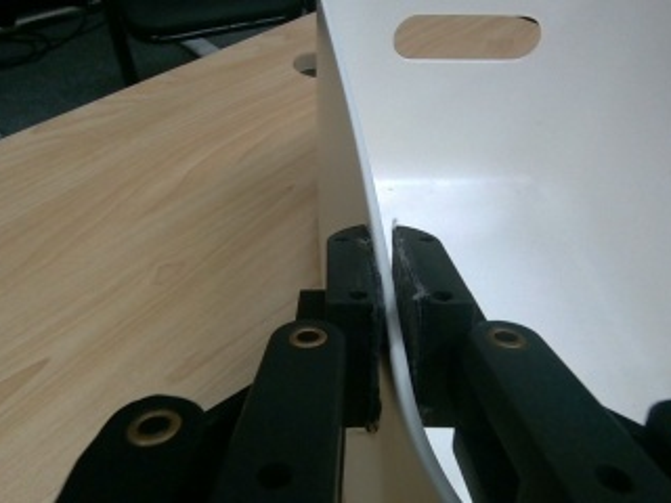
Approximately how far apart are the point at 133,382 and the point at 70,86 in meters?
1.576

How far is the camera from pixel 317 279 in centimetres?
26.3

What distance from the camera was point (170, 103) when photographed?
1.239 ft

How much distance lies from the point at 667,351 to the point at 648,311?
0.072 ft

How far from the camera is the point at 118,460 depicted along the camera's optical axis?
52mm

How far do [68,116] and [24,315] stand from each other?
0.189m

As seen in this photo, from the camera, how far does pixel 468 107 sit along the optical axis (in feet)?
0.914

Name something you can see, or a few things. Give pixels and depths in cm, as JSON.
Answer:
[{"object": "thin white wall", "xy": [575, 189], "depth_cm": 28.6}]

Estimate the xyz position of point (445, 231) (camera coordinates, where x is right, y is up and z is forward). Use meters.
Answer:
(0.067, 0.012, 0.279)

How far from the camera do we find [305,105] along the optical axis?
1.252 ft

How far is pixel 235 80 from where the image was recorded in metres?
0.404

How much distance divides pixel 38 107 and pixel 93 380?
149.6 cm

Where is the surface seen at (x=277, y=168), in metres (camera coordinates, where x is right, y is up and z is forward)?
(-0.041, 0.060, 0.328)

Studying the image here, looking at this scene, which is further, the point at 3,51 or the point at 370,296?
the point at 3,51

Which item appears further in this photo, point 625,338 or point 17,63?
point 17,63

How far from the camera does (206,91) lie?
392 millimetres

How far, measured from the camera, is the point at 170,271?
0.265 metres
